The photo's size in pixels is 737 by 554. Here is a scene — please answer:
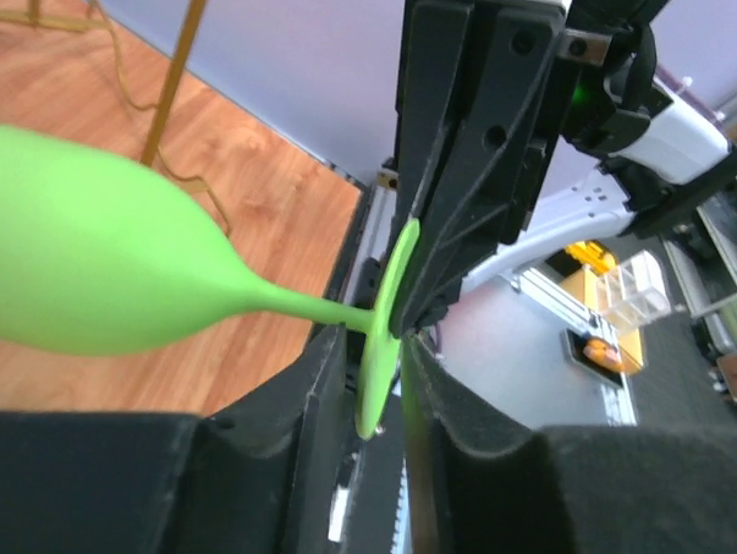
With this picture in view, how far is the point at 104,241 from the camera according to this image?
0.147 meters

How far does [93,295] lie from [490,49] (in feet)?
0.511

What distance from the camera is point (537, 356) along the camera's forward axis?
76.2 centimetres

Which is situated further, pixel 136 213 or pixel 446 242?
pixel 446 242

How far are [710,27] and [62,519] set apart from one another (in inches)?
31.77

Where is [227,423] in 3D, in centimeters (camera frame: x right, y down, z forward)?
(-2.1, 2.2, 7.2)

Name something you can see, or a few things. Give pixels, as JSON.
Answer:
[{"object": "gold wine glass rack", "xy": [176, 73]}]

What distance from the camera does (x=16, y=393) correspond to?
34.6 centimetres

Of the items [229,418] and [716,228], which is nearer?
[229,418]

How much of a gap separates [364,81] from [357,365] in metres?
0.422

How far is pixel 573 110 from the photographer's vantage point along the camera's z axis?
0.937 feet

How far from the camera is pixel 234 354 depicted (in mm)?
463

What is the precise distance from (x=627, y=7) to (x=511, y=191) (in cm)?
11.8

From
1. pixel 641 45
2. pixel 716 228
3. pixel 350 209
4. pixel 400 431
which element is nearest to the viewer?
pixel 641 45

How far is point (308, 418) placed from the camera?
9.3 cm

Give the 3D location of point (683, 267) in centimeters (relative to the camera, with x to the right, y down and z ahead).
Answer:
(278.2, -8.6, 414.2)

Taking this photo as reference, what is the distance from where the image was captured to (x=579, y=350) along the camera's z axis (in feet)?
2.727

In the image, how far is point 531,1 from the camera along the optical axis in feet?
0.553
